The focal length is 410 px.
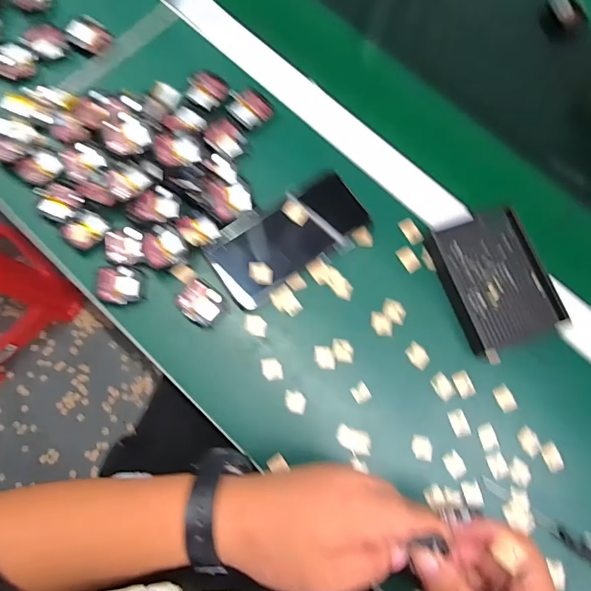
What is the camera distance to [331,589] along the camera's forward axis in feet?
0.768

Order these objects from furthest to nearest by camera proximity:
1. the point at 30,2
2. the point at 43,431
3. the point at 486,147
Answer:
the point at 43,431
the point at 486,147
the point at 30,2

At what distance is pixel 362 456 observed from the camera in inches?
14.81

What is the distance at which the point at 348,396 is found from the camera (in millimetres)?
394

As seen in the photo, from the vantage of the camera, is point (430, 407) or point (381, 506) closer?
point (381, 506)

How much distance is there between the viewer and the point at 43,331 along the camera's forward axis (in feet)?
3.538

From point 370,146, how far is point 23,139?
375 millimetres

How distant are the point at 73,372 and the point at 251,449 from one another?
906mm

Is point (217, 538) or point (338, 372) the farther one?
point (338, 372)

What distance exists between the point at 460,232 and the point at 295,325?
0.190m

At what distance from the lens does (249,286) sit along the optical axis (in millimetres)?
414

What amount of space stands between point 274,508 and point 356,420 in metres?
0.155

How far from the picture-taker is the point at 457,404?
15.57 inches

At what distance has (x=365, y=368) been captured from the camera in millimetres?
404

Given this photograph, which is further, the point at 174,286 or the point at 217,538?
the point at 174,286

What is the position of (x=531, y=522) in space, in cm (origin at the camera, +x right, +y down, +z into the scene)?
(21.4, 20.7, 37.0)

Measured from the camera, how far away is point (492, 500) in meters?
0.372

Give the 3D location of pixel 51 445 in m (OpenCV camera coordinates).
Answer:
(-0.631, 0.388, 1.023)

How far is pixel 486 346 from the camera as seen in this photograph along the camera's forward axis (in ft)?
1.335

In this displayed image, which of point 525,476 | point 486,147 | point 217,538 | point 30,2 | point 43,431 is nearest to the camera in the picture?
point 217,538

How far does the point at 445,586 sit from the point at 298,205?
0.340 metres

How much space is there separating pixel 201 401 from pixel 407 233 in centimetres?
27.1

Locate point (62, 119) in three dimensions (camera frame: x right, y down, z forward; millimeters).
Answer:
(-248, -186, 441)
